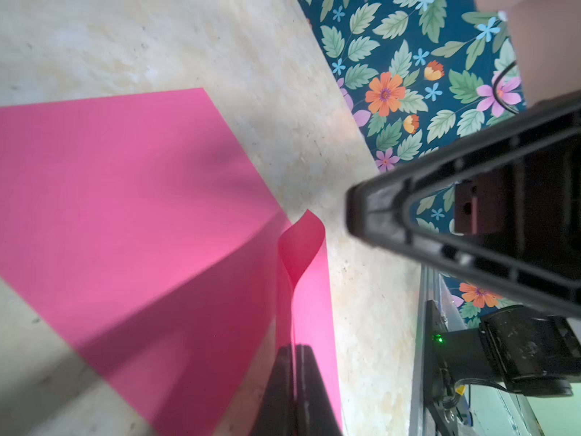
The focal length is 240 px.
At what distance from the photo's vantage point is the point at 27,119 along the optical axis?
0.324 feet

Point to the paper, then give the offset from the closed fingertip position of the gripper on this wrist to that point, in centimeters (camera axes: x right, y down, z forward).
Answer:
[112,189], offset (-8.3, -6.3, 1.7)

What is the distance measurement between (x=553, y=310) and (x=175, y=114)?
19.2cm

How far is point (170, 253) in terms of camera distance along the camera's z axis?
0.121m

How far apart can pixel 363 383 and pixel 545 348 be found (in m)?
0.227

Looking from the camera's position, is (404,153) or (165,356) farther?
(404,153)

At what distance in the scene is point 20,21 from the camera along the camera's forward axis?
0.111 metres

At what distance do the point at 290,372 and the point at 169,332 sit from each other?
6.1 centimetres

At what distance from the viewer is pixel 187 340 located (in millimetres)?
113

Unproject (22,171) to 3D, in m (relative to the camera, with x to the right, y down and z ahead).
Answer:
(-0.097, -0.016, 0.091)

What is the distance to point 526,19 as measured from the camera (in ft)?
0.299

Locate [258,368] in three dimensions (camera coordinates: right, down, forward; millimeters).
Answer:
(-18, 78, 136)

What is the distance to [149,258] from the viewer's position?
11.3cm

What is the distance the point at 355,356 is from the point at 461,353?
21.7 centimetres

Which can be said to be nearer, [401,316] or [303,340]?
[303,340]

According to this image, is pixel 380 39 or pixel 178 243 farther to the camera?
pixel 380 39

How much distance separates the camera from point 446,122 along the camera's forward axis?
1.797 feet

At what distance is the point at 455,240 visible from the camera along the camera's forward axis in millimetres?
68
